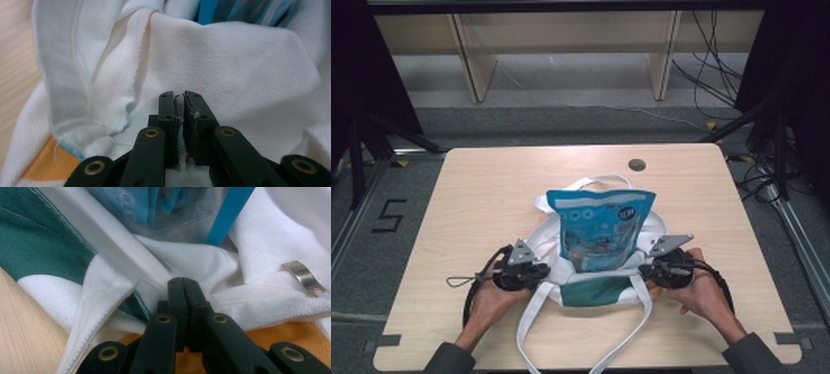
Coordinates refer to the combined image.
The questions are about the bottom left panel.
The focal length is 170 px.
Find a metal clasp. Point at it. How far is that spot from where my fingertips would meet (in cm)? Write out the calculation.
Where the fingertips would meet: at (178, 290), depth ≈ 11.2 cm
Metal clasp: at (305, 277), depth ≈ 14.0 cm
Ahead = object depth − fingertip depth = 14.0 − 11.2 = 2.8 cm
Right of the fingertips ≈ 10.8 cm
Down from the fingertips ≈ -0.9 cm
Total distance = √(ahead² + right² + down²) = √(2.8² + 10.8² + (-0.9)²) = 11.2 cm
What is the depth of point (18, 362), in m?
0.110
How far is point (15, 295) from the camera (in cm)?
11.8
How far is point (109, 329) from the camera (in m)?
0.101
